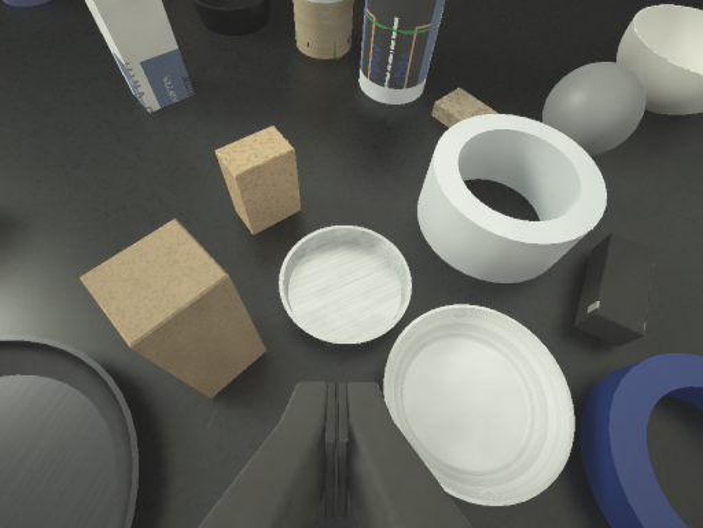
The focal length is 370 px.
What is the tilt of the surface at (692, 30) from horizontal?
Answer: ~81°
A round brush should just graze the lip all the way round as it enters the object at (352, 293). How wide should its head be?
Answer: ~7 cm
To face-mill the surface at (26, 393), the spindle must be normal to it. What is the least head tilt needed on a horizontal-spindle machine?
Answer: ~90°
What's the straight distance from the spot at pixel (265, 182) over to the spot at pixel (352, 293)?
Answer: ~8 cm
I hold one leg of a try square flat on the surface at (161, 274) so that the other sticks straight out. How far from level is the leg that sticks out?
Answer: ~90°
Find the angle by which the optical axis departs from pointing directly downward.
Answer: ~30°
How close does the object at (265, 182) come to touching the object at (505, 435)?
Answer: ~11 cm
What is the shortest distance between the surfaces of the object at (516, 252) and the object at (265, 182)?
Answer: ~8 cm
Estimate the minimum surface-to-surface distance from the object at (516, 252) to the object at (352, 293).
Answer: ~3 cm
